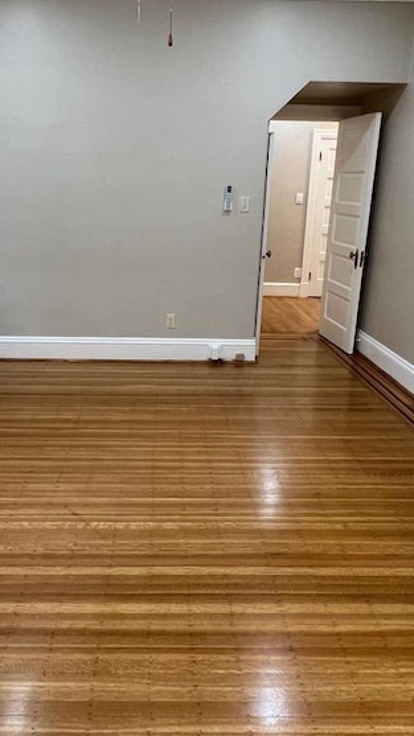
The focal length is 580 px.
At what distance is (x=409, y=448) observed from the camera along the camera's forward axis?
12.1 ft

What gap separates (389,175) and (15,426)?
11.8 ft

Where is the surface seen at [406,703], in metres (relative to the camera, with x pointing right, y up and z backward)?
(0.61, -1.04, -1.91)

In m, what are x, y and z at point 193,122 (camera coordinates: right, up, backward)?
(-0.12, 1.97, -4.61)

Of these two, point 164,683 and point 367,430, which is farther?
point 367,430

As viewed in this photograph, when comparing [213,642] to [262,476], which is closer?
[213,642]

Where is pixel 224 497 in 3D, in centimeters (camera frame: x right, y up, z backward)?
(7, -65, -299)

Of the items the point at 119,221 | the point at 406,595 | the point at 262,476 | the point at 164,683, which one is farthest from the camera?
the point at 119,221

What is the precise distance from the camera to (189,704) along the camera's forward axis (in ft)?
5.94

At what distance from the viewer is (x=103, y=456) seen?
10.9 ft

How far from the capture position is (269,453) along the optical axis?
3506 millimetres

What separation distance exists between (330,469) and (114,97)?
10.7 ft

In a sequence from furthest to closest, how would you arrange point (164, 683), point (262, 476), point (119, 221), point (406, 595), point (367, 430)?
point (119, 221) > point (367, 430) > point (262, 476) > point (406, 595) > point (164, 683)

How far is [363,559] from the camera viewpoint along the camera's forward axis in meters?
2.59

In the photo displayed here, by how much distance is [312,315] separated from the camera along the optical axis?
7189mm

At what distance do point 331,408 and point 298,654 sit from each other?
93.9 inches

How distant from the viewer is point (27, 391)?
14.0 feet

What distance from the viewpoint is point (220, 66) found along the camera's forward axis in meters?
4.51

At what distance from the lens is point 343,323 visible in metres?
5.66

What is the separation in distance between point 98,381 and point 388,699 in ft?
10.3

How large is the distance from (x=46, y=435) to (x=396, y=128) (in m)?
3.67

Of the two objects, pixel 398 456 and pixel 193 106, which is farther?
pixel 193 106

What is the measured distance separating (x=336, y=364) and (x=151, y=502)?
9.44ft
